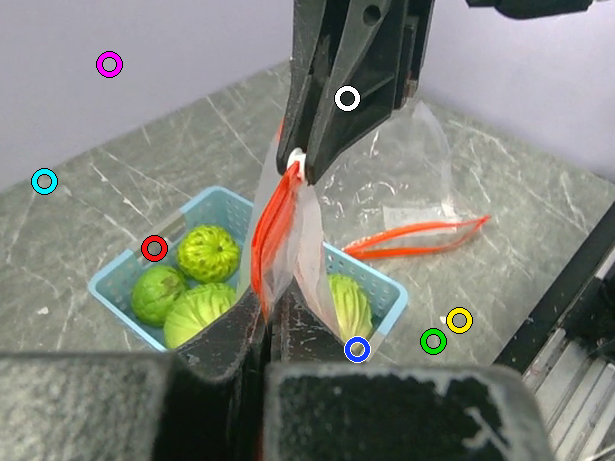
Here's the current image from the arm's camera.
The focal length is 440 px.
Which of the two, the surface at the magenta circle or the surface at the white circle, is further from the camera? The surface at the magenta circle.
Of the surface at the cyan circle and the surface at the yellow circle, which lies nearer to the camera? The surface at the yellow circle.
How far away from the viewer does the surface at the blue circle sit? Around 457 mm.
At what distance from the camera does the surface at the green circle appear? Around 527 mm.
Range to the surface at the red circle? Around 525 mm.
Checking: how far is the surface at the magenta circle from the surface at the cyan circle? Around 221 mm.
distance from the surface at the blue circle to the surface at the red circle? Around 267 mm.
